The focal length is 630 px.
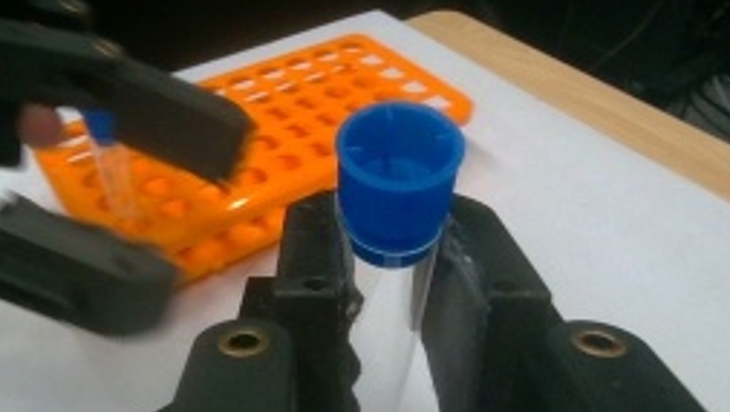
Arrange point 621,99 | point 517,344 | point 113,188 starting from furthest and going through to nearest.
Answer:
point 621,99 → point 113,188 → point 517,344

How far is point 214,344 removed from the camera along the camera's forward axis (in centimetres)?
6.8

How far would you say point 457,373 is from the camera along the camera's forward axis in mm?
82

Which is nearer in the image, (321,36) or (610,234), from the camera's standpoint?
(610,234)

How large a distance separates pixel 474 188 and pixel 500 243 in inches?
12.95

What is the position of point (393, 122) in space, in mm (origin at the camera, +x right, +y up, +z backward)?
(3, 10, -73)

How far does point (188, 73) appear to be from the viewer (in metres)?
0.509

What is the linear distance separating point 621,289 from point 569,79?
10.42 inches

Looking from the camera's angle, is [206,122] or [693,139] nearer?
[206,122]

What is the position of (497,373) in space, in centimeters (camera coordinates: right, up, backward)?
(1.6, -2.0, -7.6)

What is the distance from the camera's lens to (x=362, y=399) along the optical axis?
9.2 cm

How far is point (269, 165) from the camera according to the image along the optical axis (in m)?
0.340

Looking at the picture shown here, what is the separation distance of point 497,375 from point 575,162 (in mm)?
382

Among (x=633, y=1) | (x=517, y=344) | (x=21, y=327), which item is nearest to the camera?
(x=517, y=344)

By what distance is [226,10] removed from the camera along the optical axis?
1.180m

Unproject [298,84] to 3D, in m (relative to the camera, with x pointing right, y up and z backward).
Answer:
(-0.044, 0.079, -0.406)

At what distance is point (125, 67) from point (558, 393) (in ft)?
0.471

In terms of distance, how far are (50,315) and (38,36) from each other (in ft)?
0.259

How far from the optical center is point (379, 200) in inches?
2.73

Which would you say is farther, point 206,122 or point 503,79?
point 503,79

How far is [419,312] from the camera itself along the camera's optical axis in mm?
88

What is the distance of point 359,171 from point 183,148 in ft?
0.388

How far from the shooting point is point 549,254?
0.366m
